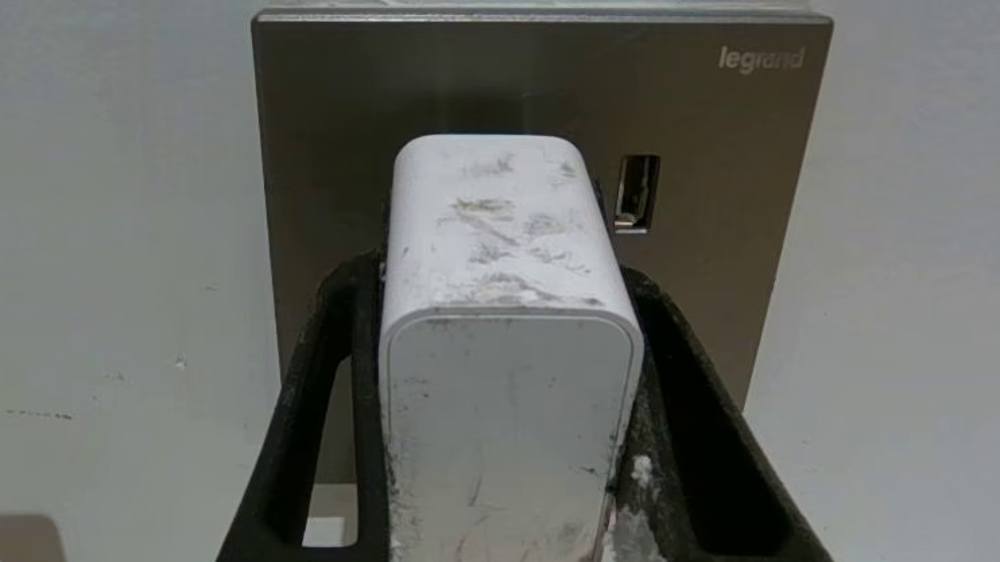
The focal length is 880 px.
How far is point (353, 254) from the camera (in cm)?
15.0
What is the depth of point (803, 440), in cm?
17.7
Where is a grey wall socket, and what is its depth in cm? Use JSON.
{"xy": [535, 84], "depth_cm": 13.6}
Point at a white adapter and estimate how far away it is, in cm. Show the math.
Location: (508, 367)
Edge pixels: (379, 384), (638, 384)
Apparent size = 638 - 379 = 259 px
True size ~ 2.9 cm
Distance = focal length * true size / apparent size = 880 * 2.9 / 259 = 9.9 cm
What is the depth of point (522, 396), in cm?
10.0
